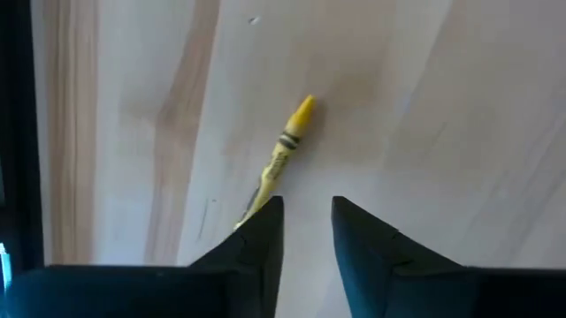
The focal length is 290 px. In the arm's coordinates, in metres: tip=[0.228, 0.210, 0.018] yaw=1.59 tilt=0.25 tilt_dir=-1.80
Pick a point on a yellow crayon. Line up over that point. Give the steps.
Yellow crayon: at (287, 147)
Spot straight below the gripper: (321, 185)
Gap right in the picture ≈ -0.015 m
Gap up in the picture ≈ 0.018 m
Picture right, in the arm's axes = (cos(yaw), sin(yaw)) = (cos(1.59), sin(1.59)) = (-0.019, 1.000)
Picture up, in the arm's axes = (-sin(yaw), cos(yaw)) = (-1.000, -0.019)
Move = gap right × picture right + gap up × picture up = -0.015 × (-0.019, 1.000) + 0.018 × (-1.000, -0.019) = (-0.018, -0.015) m
Goal = tip + move = (0.228, 0.210) + (-0.018, -0.015) = (0.210, 0.195) m
Distance to move = √((-0.018)² + (-0.015)²) = 0.023 m
Lined up before moving (within 0.02 m)? 0.023 ≥ 0.02, so no
